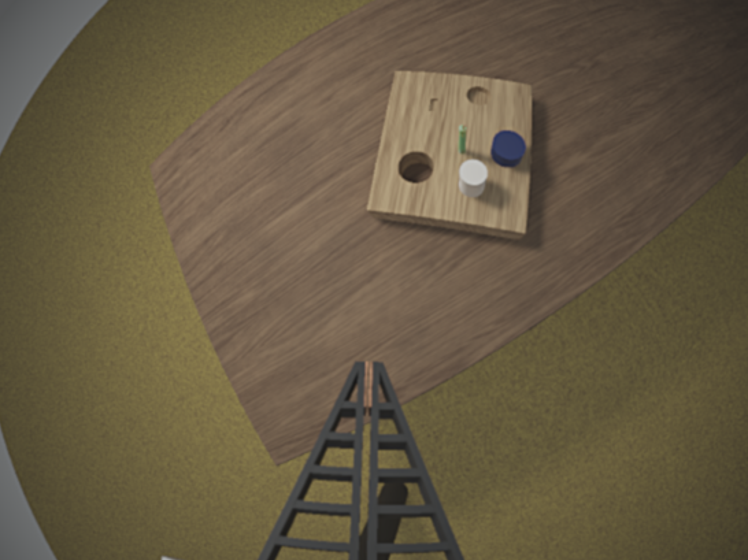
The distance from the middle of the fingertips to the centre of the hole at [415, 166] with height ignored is 191 millimetres.
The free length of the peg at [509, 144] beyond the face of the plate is 23 millimetres.
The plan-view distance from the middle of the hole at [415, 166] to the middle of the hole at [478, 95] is 130 millimetres.
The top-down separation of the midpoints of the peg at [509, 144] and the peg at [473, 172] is 60 millimetres.
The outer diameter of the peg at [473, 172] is 28 millimetres.
